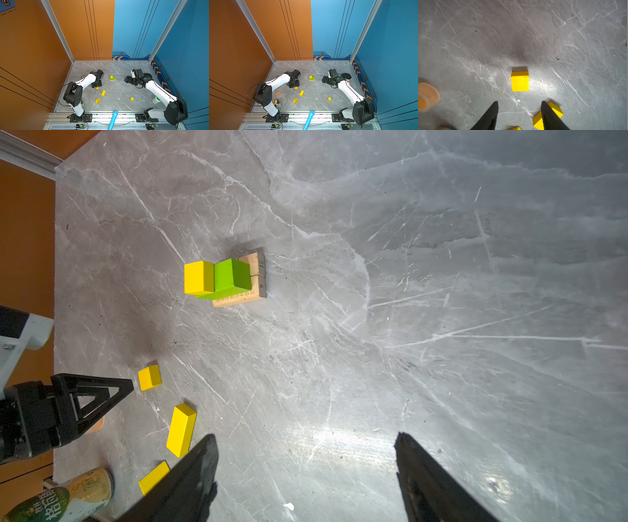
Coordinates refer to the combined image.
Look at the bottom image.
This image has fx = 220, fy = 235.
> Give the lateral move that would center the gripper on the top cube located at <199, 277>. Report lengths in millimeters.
110 to the left
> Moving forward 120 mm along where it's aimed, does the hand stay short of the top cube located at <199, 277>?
yes
